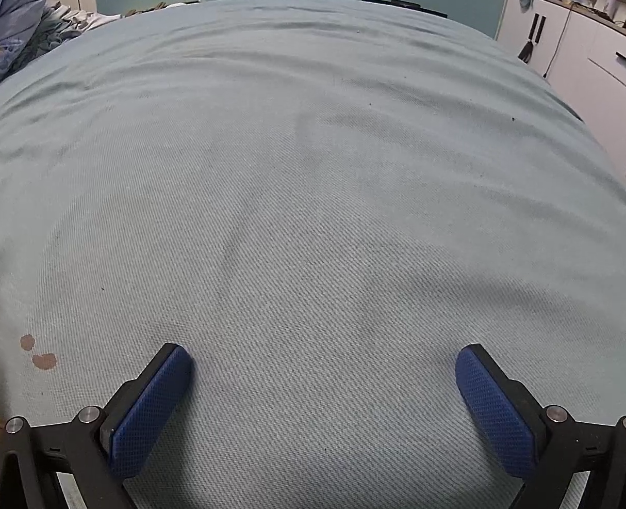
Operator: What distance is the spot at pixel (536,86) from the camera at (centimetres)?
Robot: 32.3
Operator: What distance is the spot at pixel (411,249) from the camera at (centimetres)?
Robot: 13.7
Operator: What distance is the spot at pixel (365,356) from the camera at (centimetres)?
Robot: 10.7
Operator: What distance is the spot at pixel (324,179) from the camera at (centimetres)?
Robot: 16.3
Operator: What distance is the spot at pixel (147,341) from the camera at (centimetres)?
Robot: 10.4
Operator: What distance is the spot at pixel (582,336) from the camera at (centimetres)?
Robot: 10.9
